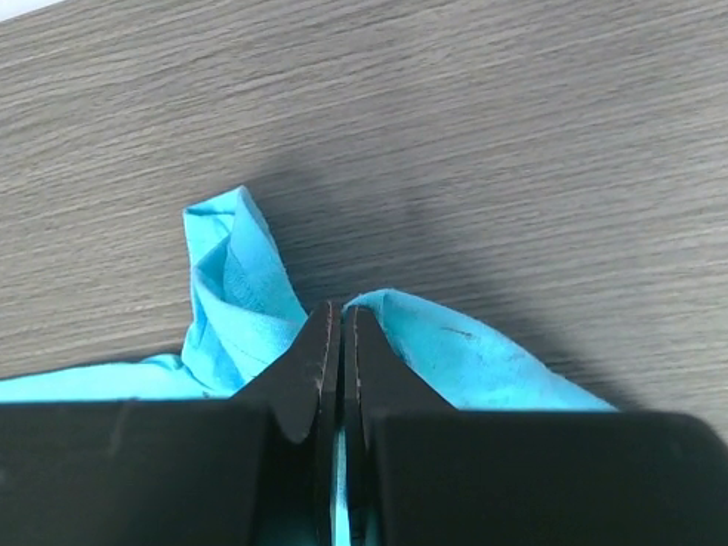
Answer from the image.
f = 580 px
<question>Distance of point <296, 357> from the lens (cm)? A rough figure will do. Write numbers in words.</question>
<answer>ten centimetres</answer>
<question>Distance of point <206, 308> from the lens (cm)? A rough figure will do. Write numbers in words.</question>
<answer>twenty-one centimetres</answer>
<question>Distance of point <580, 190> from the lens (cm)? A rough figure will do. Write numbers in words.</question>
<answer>twenty-two centimetres</answer>
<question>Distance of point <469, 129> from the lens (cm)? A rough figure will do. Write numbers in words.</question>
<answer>twenty-two centimetres</answer>
